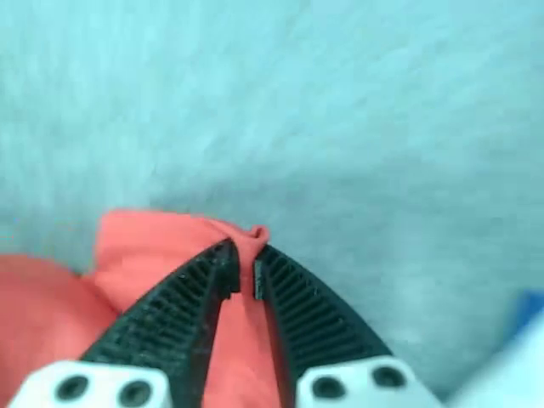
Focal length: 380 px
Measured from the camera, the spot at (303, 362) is 84 mm away.
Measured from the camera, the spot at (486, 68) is 183 mm away.
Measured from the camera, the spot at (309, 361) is 84 mm away.
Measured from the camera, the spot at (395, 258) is 192 mm away.
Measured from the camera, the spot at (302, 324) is 96 mm away.
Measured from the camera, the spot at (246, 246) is 135 mm away.
